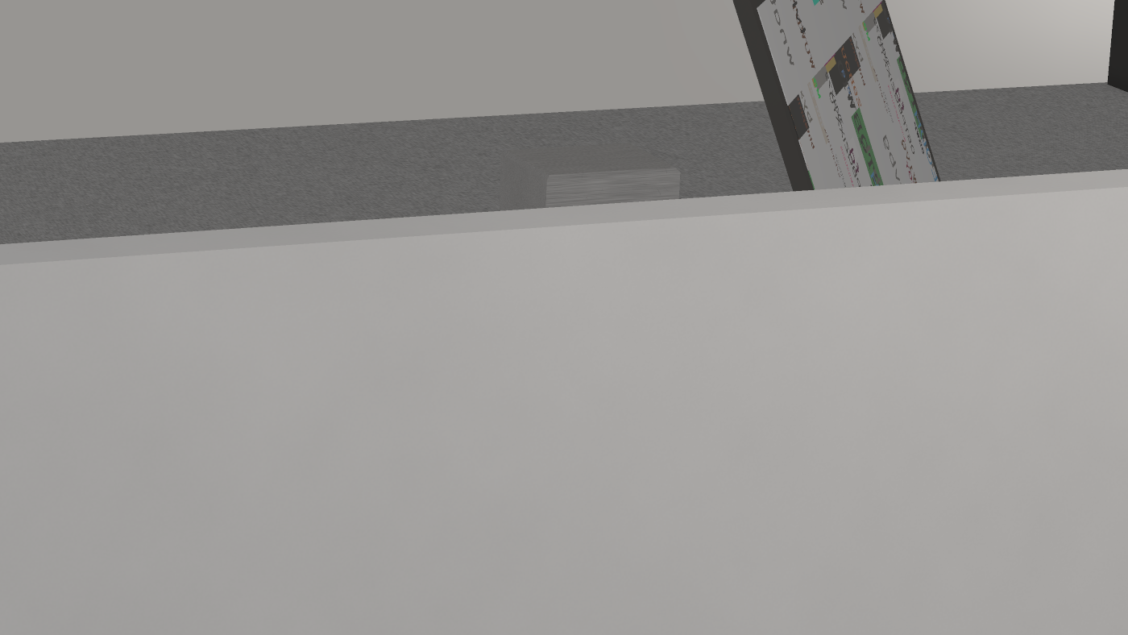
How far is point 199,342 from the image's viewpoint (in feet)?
2.892

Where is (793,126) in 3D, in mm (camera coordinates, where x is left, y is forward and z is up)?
(-111, 1612, 93)

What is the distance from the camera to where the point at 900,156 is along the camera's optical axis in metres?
1.831

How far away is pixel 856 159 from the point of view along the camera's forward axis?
1.725 meters

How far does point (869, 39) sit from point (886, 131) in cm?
5.6

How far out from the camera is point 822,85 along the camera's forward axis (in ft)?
5.552

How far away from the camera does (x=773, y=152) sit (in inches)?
246.67

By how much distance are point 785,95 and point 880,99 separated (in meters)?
0.218

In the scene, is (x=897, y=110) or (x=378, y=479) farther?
(x=897, y=110)

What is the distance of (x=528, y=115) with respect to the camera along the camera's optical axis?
21.289ft

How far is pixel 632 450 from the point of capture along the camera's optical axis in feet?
3.096

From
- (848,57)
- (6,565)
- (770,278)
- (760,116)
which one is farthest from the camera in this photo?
(760,116)

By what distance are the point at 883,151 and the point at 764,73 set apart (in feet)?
0.681

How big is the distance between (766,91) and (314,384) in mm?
735

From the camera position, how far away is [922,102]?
675.3 cm

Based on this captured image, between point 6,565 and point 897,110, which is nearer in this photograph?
point 6,565

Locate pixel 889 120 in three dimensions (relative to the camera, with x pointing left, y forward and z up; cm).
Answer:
(-17.8, 182.7, 10.8)

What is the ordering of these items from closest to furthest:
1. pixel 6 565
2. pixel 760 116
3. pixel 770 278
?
pixel 6 565, pixel 770 278, pixel 760 116

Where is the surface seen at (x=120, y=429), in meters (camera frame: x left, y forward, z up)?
(0.117, 0.879, -0.029)

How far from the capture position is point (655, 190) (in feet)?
10.070

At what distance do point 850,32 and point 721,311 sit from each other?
2.845ft

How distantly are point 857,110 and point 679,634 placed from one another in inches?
32.46
